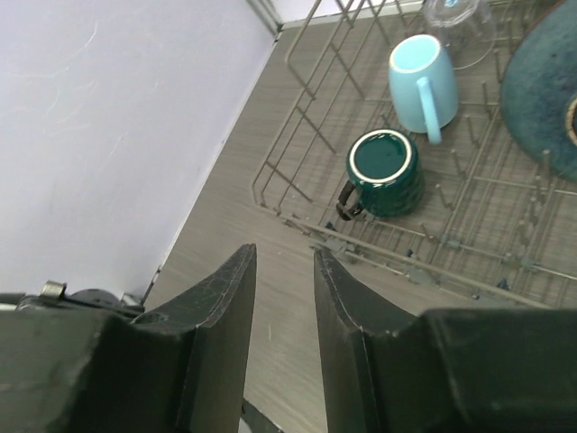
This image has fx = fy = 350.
Seen from the camera, of pixel (439, 361) and pixel (102, 23) the further one is pixel (102, 23).
Along the camera's viewing axis, pixel (47, 79) is 0.57 m out.
The camera's distance to pixel (254, 405) comes out to 0.50 m.
The camera is separated from pixel (221, 13) by 0.76 m.
